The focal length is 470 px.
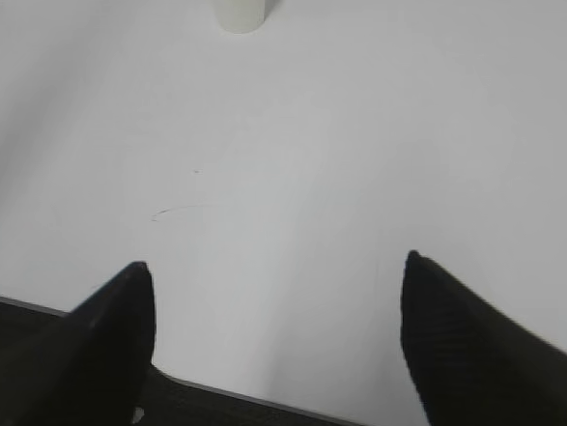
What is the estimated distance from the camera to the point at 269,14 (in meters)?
0.53

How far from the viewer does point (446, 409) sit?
3.77 inches

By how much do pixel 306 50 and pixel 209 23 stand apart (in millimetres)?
115

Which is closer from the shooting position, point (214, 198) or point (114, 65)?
point (214, 198)

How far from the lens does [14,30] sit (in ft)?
1.67

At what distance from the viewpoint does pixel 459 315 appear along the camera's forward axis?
0.09 m

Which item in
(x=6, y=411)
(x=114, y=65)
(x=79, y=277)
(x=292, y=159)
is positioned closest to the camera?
(x=6, y=411)

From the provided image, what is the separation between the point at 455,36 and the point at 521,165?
0.18m

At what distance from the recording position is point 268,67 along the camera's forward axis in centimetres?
48.0

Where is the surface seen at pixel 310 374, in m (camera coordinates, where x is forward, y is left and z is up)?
(0.322, -0.018, -0.107)

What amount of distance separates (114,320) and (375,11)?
0.52 m

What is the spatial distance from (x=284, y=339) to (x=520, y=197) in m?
0.23

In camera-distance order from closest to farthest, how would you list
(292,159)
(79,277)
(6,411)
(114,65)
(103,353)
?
(6,411) < (103,353) < (79,277) < (292,159) < (114,65)

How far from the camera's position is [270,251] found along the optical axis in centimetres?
37.0

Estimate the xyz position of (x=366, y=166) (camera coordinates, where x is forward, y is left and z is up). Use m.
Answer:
(0.413, -0.073, 0.041)

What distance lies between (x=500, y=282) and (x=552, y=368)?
309 millimetres

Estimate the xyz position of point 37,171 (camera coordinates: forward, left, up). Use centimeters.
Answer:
(41.0, 21.2, 3.6)

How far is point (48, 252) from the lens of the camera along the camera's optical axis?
36.8 cm

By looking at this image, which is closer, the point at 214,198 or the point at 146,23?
the point at 214,198

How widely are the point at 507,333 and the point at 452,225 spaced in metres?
0.32

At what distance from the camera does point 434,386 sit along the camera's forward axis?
102 mm

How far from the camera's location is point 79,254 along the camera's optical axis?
0.37 metres

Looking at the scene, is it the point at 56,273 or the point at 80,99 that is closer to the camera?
the point at 56,273
